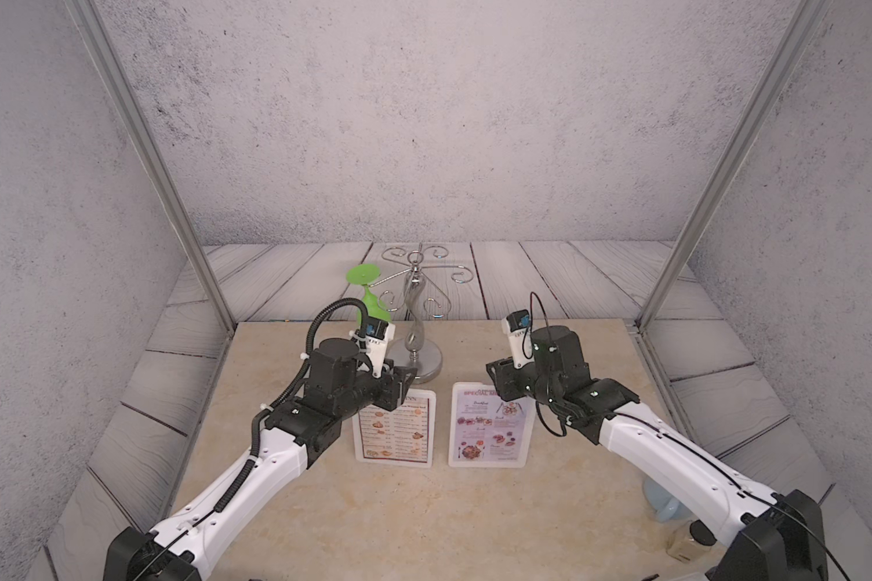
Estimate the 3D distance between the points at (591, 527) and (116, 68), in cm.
123.1
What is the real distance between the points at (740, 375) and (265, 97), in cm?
111.0
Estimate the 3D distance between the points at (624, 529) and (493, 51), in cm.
93.2
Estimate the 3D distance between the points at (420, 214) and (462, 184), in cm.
12.0
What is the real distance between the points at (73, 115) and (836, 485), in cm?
137.5
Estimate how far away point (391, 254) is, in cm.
99.3
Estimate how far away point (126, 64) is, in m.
0.79
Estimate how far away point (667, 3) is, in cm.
72.9
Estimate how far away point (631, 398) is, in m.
0.57
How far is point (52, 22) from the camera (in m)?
0.67
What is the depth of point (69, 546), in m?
0.69
